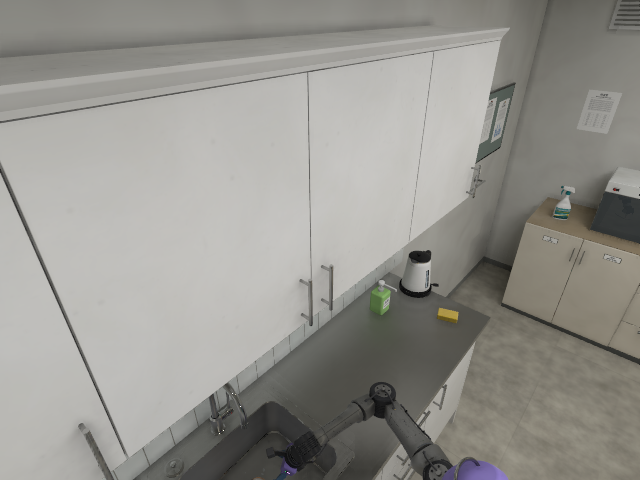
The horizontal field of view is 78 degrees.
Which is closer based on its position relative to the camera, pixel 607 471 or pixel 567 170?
pixel 607 471

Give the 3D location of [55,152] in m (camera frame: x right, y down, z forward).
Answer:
(-0.376, -0.124, 0.561)

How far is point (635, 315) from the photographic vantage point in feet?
9.206

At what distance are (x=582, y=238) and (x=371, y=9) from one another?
7.723 ft

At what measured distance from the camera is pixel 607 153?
3054mm

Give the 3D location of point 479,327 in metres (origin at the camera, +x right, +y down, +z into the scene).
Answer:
(0.800, 0.439, 1.979)

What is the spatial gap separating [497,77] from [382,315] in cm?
184.2

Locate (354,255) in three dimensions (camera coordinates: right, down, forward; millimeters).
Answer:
(116, 52, 1322)

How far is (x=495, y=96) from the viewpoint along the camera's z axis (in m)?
2.720

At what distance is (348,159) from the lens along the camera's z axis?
1110 millimetres

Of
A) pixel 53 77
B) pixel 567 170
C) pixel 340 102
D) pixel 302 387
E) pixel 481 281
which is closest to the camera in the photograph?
pixel 53 77

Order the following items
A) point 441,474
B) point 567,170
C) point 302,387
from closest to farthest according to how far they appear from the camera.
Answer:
point 441,474 < point 302,387 < point 567,170

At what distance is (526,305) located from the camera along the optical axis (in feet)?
10.911

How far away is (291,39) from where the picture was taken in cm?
108.9

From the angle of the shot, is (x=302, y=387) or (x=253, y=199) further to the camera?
(x=302, y=387)

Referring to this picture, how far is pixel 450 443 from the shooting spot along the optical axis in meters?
2.408

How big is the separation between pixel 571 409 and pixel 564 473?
1.616 feet

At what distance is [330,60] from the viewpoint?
911 millimetres

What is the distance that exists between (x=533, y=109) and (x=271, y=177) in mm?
3164

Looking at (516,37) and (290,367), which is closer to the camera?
(290,367)

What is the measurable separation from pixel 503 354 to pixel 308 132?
2.759 metres

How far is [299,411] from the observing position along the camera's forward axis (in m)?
1.568

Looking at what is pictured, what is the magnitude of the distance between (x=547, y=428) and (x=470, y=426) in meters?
0.481
